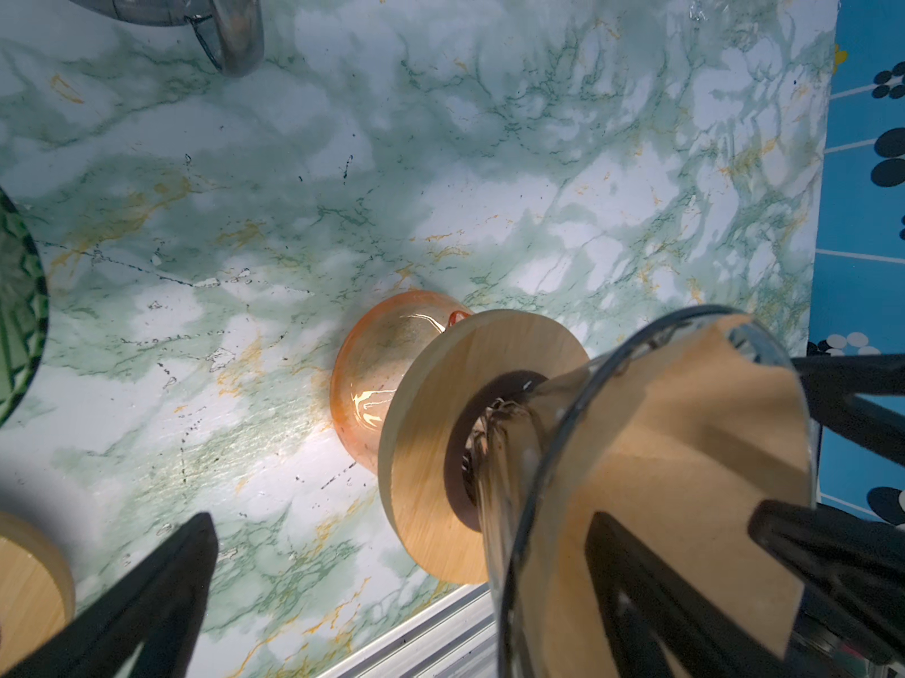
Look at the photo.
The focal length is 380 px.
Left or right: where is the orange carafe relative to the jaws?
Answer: left
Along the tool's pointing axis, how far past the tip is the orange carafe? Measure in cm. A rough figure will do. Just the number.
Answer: 12
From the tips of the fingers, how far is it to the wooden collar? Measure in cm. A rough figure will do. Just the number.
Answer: 4
